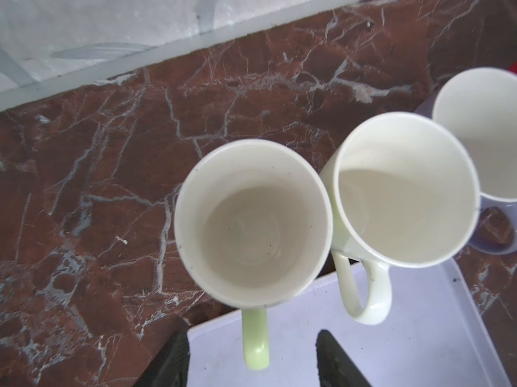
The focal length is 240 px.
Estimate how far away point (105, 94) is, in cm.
24.3
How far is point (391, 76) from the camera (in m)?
0.256
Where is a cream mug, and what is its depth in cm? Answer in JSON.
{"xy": [405, 186], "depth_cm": 17.0}
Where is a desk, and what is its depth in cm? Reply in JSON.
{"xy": [65, 183], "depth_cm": 22.7}
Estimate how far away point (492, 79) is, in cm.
16.4
